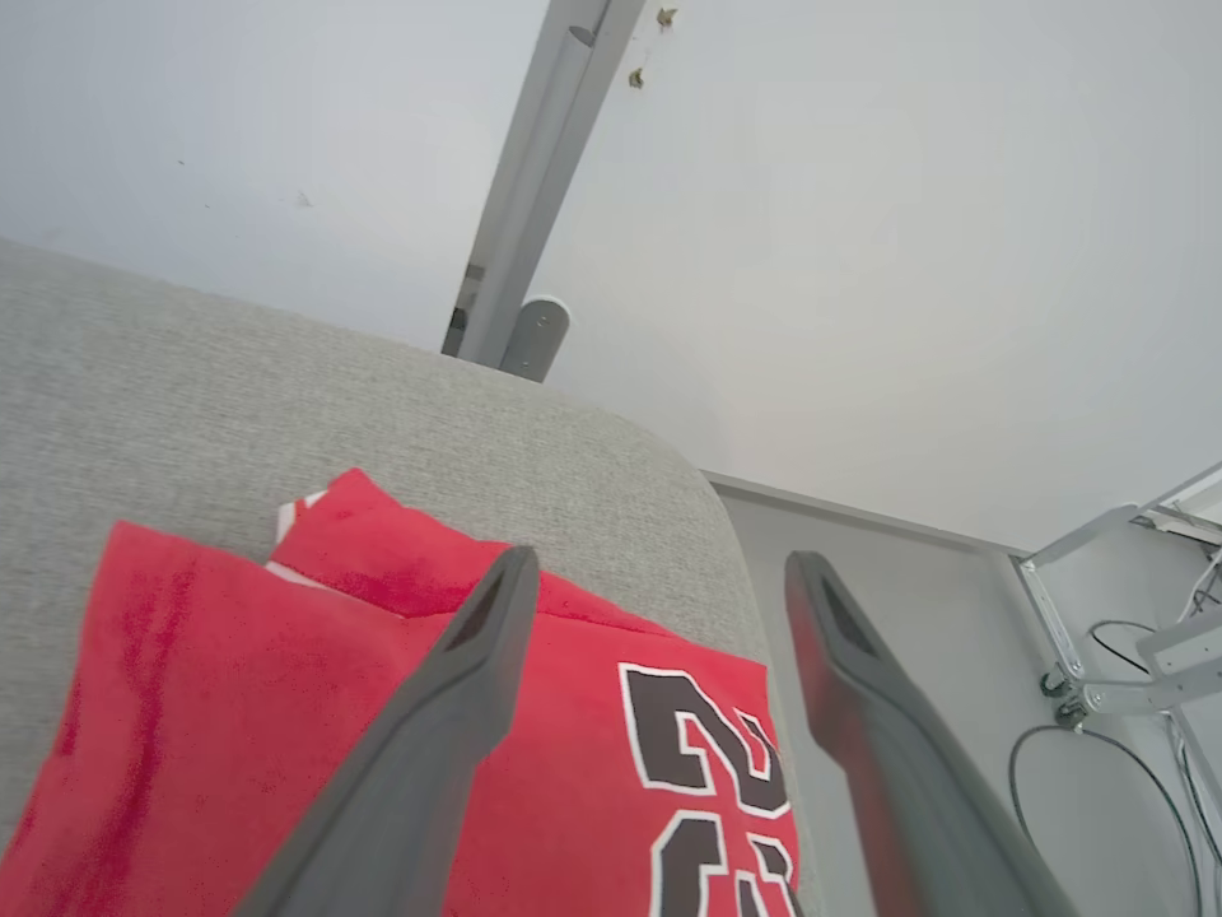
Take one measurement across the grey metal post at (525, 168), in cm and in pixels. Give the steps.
True size ≈ 5.0 cm
Endpoints: (500, 158), (568, 186)
Size in pixels = sqrt((568 - 500)^2 + (186 - 158)^2) = 74 px
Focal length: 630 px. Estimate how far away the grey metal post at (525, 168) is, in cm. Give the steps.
Distance from the camera = focal length * true size / size in pixels = 630 * 5.0 / 74 = 42.6 cm
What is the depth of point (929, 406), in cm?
69.7
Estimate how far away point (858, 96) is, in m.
0.438
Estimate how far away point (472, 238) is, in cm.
44.5
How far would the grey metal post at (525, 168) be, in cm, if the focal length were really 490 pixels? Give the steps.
Distance from the camera = focal length * true size / size in pixels = 490 * 5.0 / 74 = 33.1 cm
